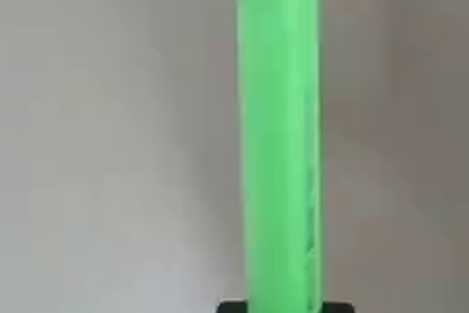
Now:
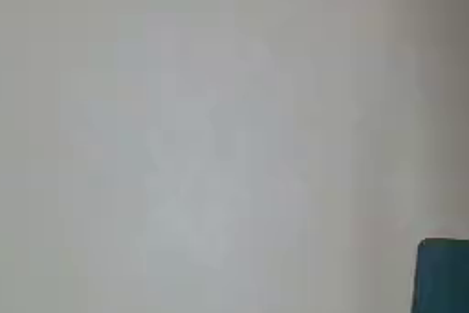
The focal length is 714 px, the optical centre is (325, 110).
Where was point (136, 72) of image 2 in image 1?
out of view
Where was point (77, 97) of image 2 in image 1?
out of view
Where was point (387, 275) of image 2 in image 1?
out of view
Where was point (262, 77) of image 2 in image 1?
out of view
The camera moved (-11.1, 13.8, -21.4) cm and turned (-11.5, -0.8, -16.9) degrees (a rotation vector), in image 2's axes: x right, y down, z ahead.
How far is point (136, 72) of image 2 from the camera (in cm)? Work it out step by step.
In image 1: out of view, so can't triangulate
Depth by eye: about 57.5 cm
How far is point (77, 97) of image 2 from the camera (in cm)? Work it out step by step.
In image 1: out of view, so can't triangulate
Depth by eye: about 57.9 cm
